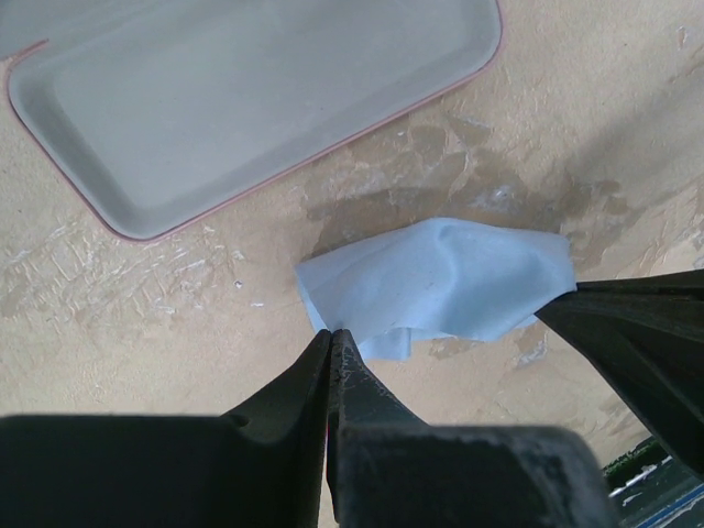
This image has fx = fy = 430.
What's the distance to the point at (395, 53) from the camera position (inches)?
~6.4 inches
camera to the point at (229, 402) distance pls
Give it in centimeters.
~21.4 centimeters
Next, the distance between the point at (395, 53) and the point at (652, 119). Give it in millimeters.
~132 millimeters
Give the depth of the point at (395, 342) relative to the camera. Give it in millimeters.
~198 millimeters
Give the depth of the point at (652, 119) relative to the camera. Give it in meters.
~0.200 meters
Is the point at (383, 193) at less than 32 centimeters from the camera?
yes
